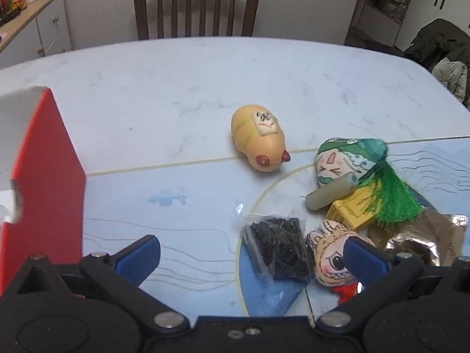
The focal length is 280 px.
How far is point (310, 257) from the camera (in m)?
0.211
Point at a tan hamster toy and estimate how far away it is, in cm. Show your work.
Location: (257, 142)
Edge pixels: (235, 149), (280, 127)
Apparent size = sqrt((280 - 235)^2 + (149 - 127)^2) = 50 px
Actual size ≈ 4.9 cm
Depth = focal length * actual size / apparent size = 280 * 4.9 / 50 = 27.4 cm
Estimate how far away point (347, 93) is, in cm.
41.0
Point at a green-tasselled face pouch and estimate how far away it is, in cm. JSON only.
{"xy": [351, 160], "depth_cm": 24.6}
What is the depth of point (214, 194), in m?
0.258
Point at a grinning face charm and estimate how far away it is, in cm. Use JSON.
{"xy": [330, 260], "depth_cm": 20.0}
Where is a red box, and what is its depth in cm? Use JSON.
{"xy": [43, 187], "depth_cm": 14.8}
